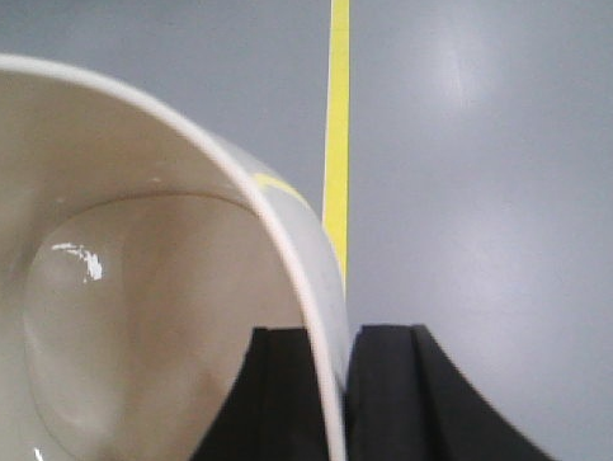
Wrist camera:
[request] Tell me the distance from the camera to the white bin @ (99, 299). Roughly is fine. Tell me briefly.
[reply] It's roughly 0.22 m from the lens.
[request] Camera distance of pixel (425, 384)? Roughly is fine. Tell me briefly.
[reply] About 0.10 m from the camera.
[request] Find the distance between the white bin @ (99, 299) and pixel (250, 404). Roughly is fine. Tell me briefly.
[reply] I'd say 0.13 m.
[request] Tell me which of pixel (119, 94) and pixel (250, 404) is more distant from the lens. Tell me briefly.
[reply] The more distant is pixel (119, 94).
[request] Estimate the distance from the camera to pixel (493, 339). Roughly is fine. Tell me briefly.
[reply] Roughly 1.17 m.
[request] How much distance separates the camera from pixel (524, 324)? Roughly is fine. Tell me briefly.
[reply] Roughly 1.18 m from the viewpoint.
[request] Does the camera see pixel (133, 180) at a greater distance than pixel (328, 187)?
[reply] no
